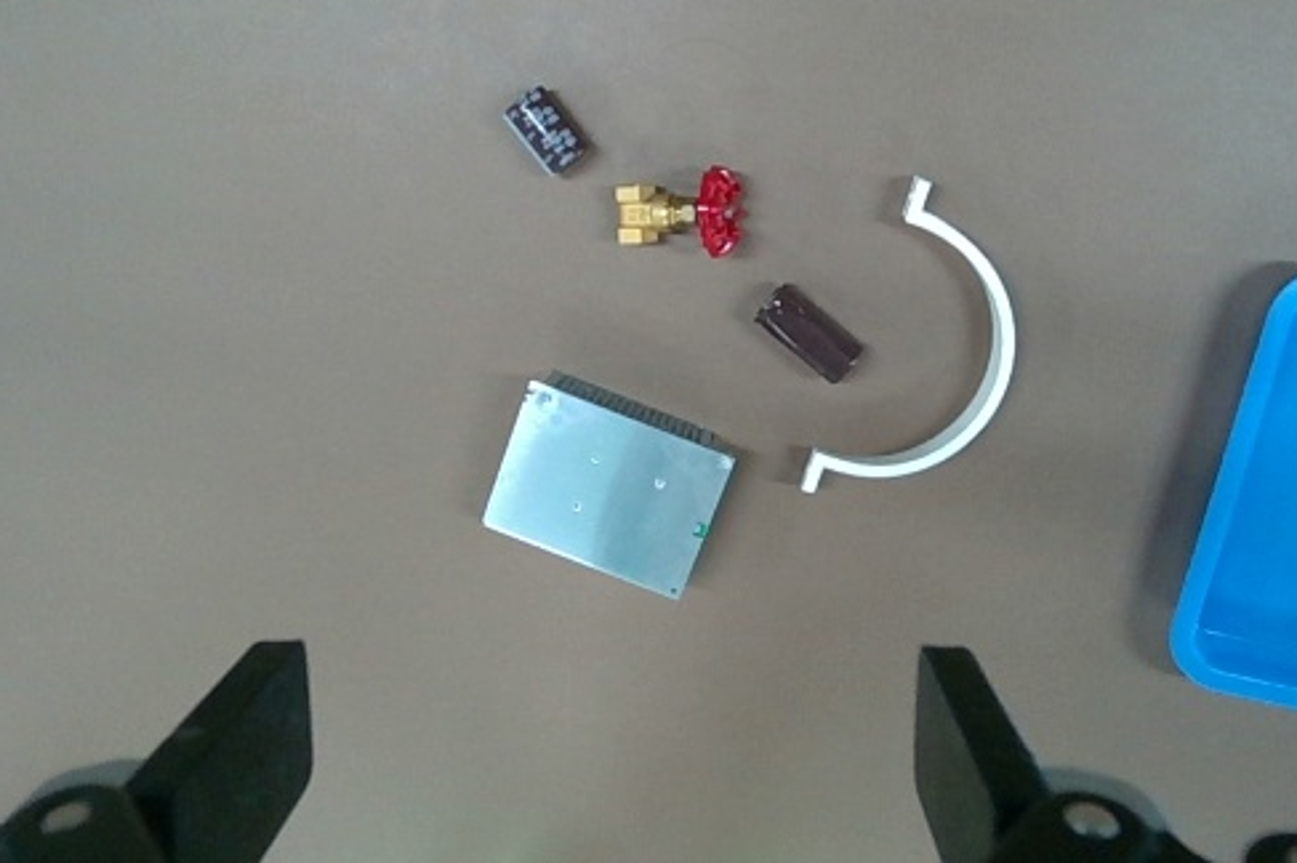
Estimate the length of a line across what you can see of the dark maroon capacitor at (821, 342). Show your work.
Physical size ≈ 6.3 cm
Opposite edges: (769, 299), (851, 367)
Apparent size = √((851 - 769)² + (367 - 299)²) = 107 px
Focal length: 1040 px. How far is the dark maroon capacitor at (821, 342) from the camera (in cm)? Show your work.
Distance from the camera = focal length × physical size / apparent size = 1040 × 6.3 / 107 = 61.2 cm
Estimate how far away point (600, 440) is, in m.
0.616
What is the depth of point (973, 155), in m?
0.605
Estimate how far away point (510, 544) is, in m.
0.672
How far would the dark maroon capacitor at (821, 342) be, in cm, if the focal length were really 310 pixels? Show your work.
Distance from the camera = focal length × physical size / apparent size = 310 × 6.3 / 107 = 18.3 cm
